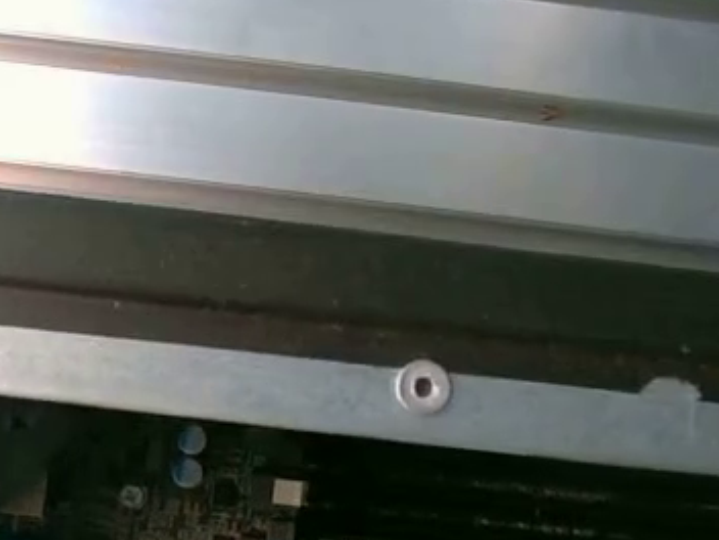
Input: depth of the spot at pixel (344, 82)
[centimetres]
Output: It's roughly 25.5 cm from the lens.
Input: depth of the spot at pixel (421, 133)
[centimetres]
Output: It's roughly 25.5 cm from the lens.
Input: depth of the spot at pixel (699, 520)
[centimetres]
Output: It's roughly 22.6 cm from the lens.
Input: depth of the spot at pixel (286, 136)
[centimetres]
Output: It's roughly 25.0 cm from the lens.
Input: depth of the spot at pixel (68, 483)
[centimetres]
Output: It's roughly 21.0 cm from the lens.
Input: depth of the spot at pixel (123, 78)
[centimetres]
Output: It's roughly 24.7 cm from the lens.
